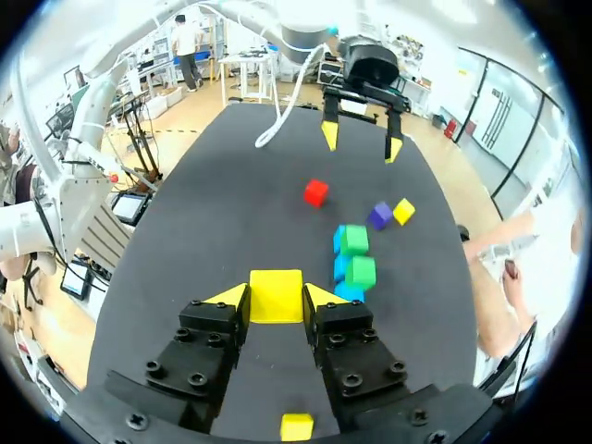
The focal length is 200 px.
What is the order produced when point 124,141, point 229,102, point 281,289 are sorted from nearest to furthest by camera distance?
point 281,289 → point 124,141 → point 229,102

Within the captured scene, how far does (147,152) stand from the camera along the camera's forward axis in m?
1.163

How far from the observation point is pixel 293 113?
557 millimetres

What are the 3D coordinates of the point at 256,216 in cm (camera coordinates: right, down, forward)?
(-4.3, 0.2, 31.1)

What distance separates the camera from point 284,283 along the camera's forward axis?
4.53 inches

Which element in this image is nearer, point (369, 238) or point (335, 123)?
point (335, 123)

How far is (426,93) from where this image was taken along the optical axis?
114.87 inches

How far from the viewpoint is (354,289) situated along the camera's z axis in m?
0.214

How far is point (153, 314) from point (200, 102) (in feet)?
10.123

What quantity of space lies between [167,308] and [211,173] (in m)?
0.261

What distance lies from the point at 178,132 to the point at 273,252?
7.246 ft

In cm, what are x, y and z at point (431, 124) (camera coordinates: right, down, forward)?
(330.2, -204.0, 308.4)

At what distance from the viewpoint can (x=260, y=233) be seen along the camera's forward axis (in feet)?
0.963

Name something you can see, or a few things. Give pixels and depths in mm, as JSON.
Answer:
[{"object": "yellow cube", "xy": [276, 294], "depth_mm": 110}]

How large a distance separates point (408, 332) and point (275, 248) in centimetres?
24.5

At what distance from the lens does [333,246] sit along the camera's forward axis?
290 millimetres

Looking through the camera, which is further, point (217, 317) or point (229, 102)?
point (229, 102)

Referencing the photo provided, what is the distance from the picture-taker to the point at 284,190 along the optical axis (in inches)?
13.84
